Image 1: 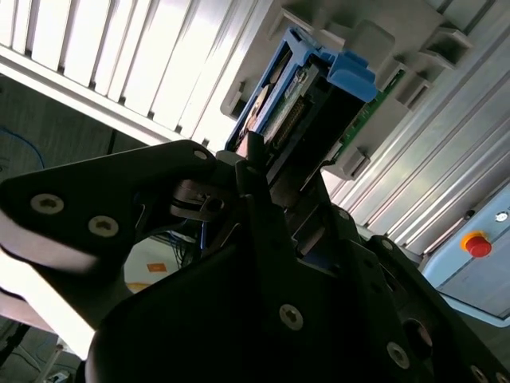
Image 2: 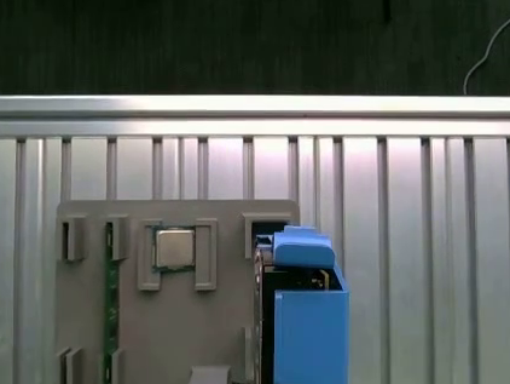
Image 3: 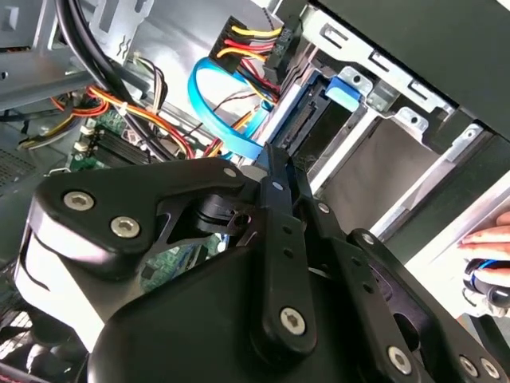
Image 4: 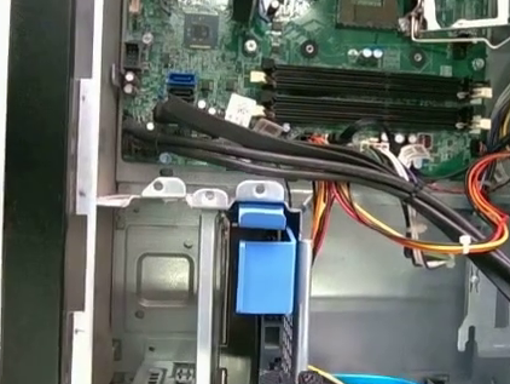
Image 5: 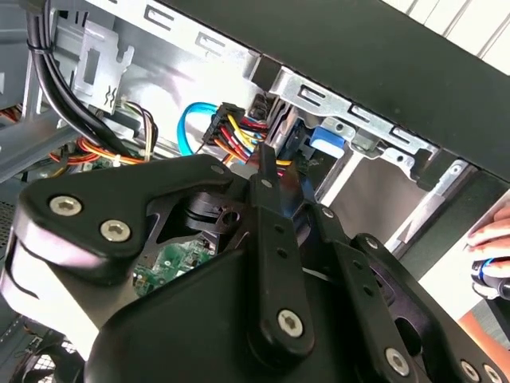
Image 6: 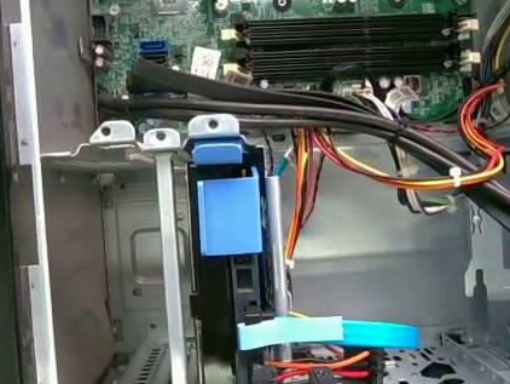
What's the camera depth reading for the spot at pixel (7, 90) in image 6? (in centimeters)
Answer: 14.8 cm
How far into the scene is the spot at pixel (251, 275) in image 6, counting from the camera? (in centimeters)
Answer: 17.0 cm
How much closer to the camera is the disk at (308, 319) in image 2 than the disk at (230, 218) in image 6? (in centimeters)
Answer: 4.3 cm
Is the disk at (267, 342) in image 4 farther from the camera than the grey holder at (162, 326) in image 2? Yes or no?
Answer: no
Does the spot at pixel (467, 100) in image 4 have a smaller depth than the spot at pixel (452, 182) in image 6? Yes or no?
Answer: no
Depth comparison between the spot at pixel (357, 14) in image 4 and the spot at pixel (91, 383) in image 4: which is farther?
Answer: the spot at pixel (357, 14) in image 4
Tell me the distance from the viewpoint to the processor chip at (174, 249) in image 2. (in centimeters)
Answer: 39.7 cm
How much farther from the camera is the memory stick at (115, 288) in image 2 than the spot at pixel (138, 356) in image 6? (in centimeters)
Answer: 10.9 cm
